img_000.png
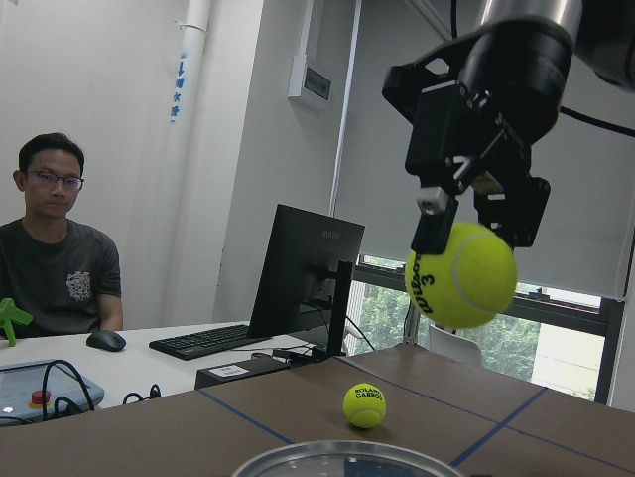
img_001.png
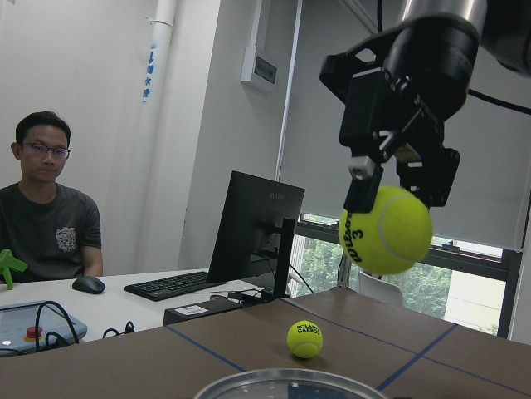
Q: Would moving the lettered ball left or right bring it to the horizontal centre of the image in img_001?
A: left
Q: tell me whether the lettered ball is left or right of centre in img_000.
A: right
